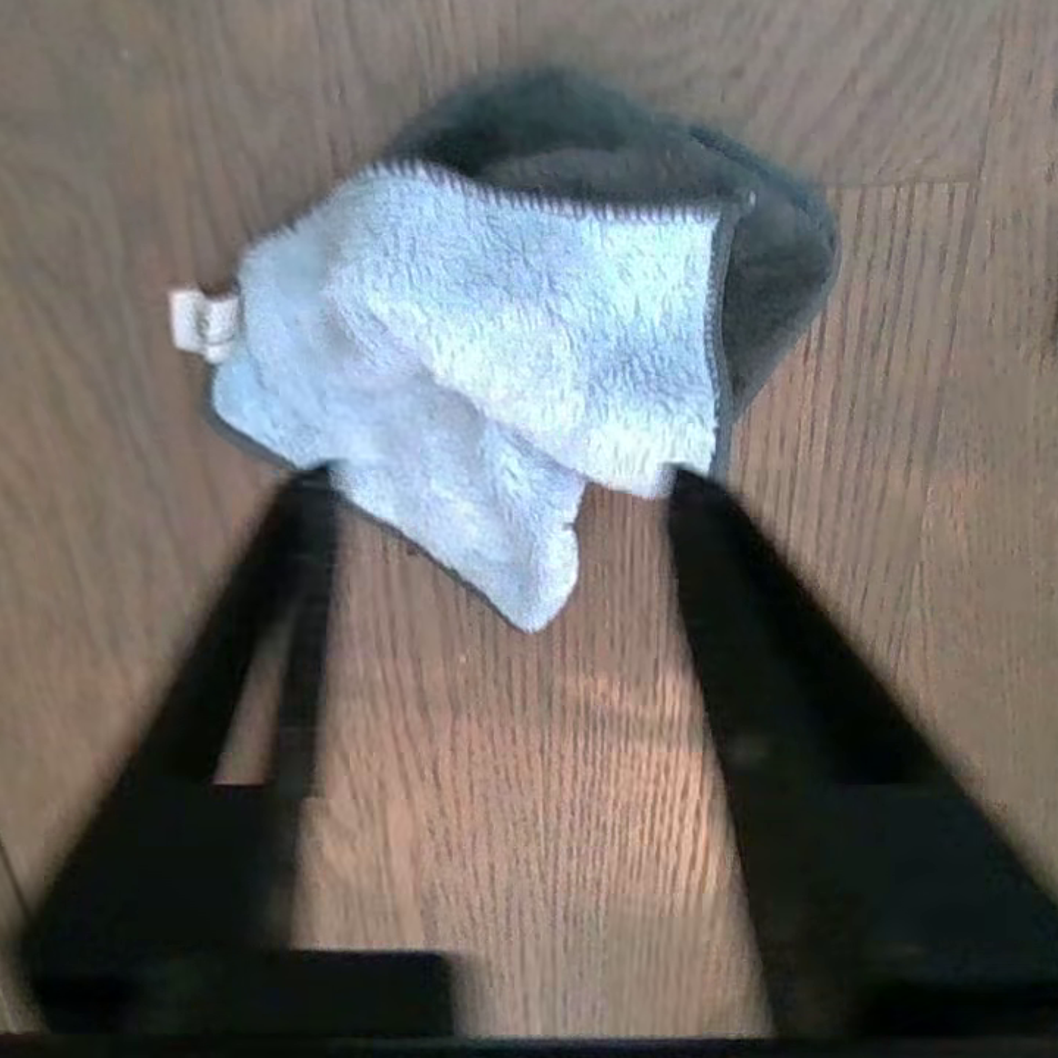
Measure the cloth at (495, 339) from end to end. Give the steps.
Real size: about 14.7 cm
Edge pixels: (373, 515), (652, 115)
Size in pixels = sqrt((652 - 373)^2 + (515 - 115)^2) = 488 px
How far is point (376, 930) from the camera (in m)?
0.43
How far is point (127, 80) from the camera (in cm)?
27.2
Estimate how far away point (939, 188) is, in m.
0.27
